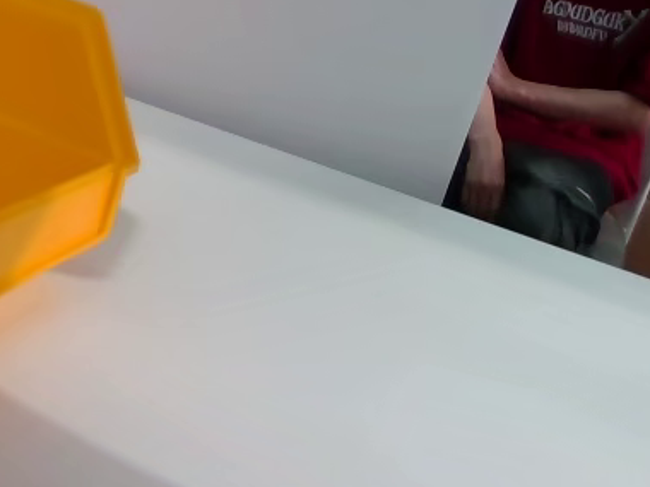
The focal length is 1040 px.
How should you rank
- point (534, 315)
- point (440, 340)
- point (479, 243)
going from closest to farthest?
point (440, 340) → point (534, 315) → point (479, 243)

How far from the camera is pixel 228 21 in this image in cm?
78.6

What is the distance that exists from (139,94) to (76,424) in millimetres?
481

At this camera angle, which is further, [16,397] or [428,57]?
[428,57]

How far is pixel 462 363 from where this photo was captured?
20.71 inches

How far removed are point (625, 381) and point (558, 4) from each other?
1.714m

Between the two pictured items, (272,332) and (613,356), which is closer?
(272,332)

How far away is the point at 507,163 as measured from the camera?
1.958 m

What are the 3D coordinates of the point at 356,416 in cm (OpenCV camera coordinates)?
(1.3, 7.3, 44.3)

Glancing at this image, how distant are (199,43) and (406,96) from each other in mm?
163

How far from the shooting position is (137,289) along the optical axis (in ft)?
1.604

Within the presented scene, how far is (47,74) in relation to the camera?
45.4 cm

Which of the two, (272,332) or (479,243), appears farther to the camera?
(479,243)

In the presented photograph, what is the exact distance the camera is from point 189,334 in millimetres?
465

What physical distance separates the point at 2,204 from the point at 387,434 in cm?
20.0

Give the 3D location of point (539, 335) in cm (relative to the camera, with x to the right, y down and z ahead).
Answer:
(12.1, 5.2, 59.2)

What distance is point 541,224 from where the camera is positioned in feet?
5.981

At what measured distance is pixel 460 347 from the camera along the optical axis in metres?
0.543

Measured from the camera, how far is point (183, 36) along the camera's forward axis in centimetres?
79.5

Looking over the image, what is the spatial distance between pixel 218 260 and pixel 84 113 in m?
0.126

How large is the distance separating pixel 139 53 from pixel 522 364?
0.415 m

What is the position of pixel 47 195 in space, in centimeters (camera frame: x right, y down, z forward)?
(-10.7, -1.8, 39.8)

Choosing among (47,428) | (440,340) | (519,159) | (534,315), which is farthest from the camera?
(519,159)
